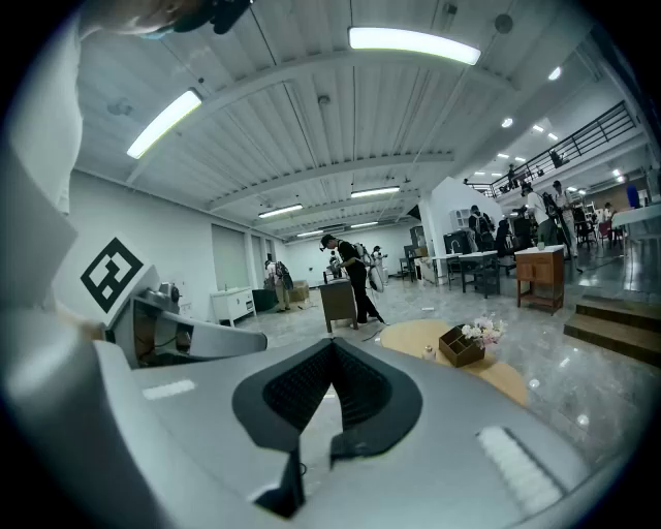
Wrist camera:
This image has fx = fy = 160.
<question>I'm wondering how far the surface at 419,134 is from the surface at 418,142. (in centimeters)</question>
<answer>18.8 cm.</answer>
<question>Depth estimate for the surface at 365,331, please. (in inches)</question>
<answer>81.2 in.</answer>
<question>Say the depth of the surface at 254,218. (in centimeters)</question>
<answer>441.9 cm.</answer>
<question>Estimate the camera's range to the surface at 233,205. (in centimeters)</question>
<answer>326.7 cm.</answer>
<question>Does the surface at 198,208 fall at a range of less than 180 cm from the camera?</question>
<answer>No.</answer>
